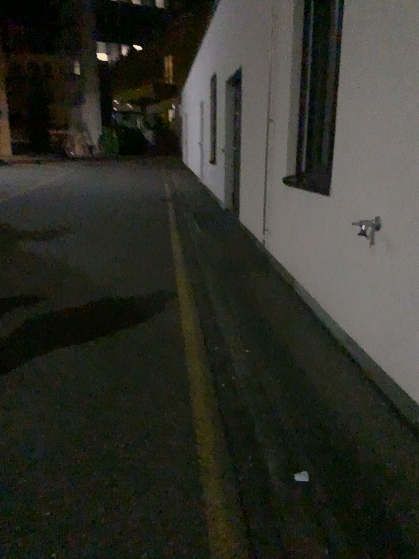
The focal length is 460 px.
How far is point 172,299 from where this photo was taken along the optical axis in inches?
157

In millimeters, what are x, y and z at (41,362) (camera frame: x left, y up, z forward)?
(1036, -552, 2863)

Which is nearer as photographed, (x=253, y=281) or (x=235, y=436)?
(x=235, y=436)

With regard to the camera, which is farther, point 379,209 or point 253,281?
point 253,281

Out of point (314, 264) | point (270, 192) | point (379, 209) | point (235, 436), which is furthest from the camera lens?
point (270, 192)

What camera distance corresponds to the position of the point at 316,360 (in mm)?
2836

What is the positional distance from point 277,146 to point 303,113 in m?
0.45

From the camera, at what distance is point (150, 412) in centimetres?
237

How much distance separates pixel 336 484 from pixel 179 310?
2.15 m

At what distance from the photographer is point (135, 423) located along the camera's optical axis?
2266 millimetres

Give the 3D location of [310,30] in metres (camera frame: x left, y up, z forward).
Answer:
(-0.87, 2.09, 3.98)

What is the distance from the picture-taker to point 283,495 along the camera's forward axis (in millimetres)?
1803

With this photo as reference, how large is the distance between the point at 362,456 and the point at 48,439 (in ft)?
4.62

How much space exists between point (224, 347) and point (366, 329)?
3.06ft

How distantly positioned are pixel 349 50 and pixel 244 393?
2114 millimetres

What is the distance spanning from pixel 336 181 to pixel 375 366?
125 cm

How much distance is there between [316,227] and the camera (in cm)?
352

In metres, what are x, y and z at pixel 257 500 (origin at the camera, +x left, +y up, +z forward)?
(-0.19, -0.89, 1.82)

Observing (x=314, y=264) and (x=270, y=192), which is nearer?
(x=314, y=264)

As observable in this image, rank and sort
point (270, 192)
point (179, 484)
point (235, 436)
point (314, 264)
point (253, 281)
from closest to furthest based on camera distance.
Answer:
point (179, 484) → point (235, 436) → point (314, 264) → point (253, 281) → point (270, 192)

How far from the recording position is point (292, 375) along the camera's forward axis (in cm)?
268

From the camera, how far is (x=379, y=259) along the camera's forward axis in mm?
2457

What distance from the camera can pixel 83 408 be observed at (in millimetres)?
2385
